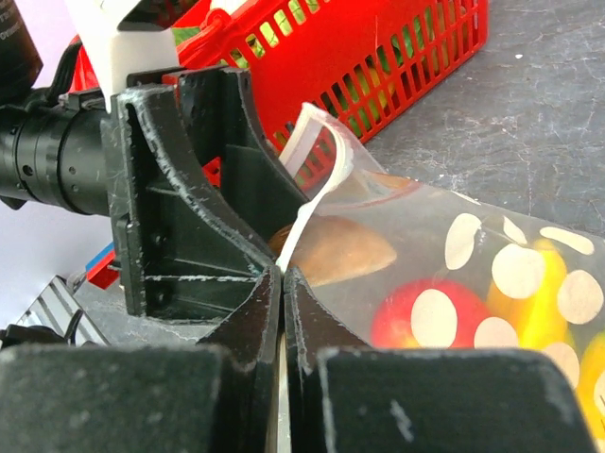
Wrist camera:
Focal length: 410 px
Depth check: which is nearer the camera, point (87,297) or point (509,57)? -> Of point (87,297) and point (509,57), the shallower in depth is point (509,57).
Can you see whether point (256,209) or point (80,165) is farther from the camera? -> Between point (80,165) and point (256,209), the one that lies farther from the camera is point (256,209).
Which is more close to camera, point (425,403) or point (475,44)? -> Comparing point (425,403) and point (475,44), the smaller distance from the camera belongs to point (425,403).
What depth would a depth sensor at the camera report for point (274,32)? -> Looking through the camera, point (274,32) is about 35.3 centimetres away.
